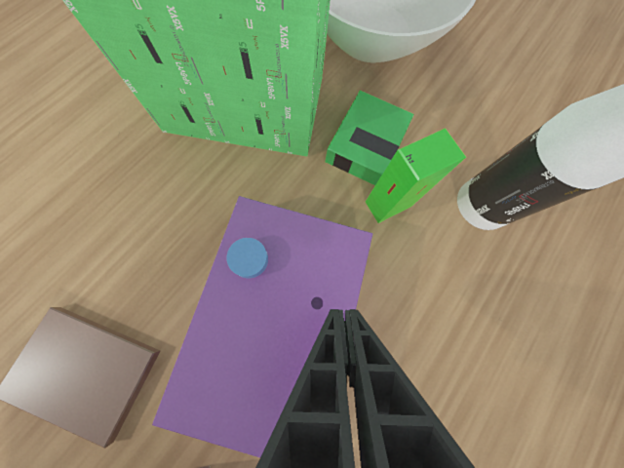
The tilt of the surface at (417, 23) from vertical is 42°.
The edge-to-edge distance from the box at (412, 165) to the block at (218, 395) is 2 cm.
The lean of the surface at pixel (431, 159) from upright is 90°.
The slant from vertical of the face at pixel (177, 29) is 0°.
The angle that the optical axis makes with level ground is 74°.
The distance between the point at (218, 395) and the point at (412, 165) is 16 cm.
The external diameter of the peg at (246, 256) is 2 cm.
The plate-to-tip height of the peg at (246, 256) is 1 cm.
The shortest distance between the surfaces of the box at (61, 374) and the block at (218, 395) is 2 cm.
